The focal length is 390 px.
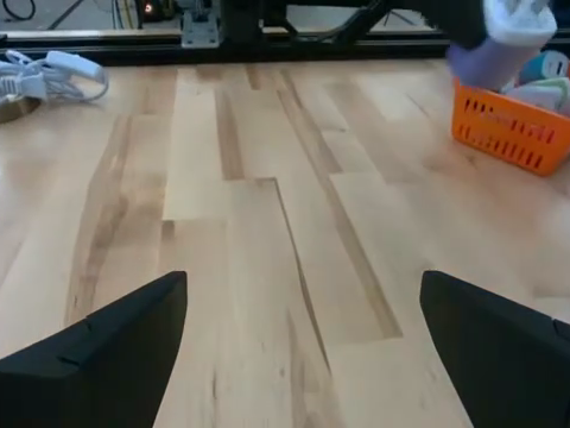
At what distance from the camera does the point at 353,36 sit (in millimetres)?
533

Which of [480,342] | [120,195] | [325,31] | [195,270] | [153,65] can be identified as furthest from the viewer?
[325,31]

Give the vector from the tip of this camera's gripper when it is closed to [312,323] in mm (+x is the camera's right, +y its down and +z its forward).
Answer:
(8, 39, 96)

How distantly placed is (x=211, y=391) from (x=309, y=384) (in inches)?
1.78

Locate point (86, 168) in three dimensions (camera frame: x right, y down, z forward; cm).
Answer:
(-16.4, -3.8, 31.1)

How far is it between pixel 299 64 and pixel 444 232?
342mm

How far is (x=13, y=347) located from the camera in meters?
0.185

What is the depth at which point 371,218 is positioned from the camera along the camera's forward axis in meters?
0.279

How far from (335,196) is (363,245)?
0.054 meters

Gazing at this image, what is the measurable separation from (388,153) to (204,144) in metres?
0.167

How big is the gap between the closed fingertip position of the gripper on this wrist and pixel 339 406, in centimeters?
9.3

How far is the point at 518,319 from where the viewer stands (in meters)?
0.076

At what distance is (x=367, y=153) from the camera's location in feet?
1.143

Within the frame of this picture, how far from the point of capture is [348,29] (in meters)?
0.531

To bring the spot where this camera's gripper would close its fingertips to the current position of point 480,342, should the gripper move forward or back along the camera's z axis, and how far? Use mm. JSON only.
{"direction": "back", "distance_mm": 27}

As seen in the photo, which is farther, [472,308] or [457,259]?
[457,259]

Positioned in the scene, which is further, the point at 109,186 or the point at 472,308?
the point at 109,186

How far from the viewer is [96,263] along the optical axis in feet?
0.759

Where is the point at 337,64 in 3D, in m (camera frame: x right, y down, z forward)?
(0.072, -0.203, 0.527)

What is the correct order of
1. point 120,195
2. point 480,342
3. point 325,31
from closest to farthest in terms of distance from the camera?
point 480,342
point 120,195
point 325,31

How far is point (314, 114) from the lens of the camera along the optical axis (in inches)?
15.95

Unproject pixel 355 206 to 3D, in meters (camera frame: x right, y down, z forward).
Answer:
(0.052, -0.006, 0.288)

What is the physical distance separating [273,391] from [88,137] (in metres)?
0.291

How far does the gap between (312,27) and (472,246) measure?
419mm

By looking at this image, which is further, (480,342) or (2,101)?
(2,101)

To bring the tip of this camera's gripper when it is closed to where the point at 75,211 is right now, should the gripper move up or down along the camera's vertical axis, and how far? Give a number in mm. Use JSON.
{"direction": "up", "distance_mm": 22}

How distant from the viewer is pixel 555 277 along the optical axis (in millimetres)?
241
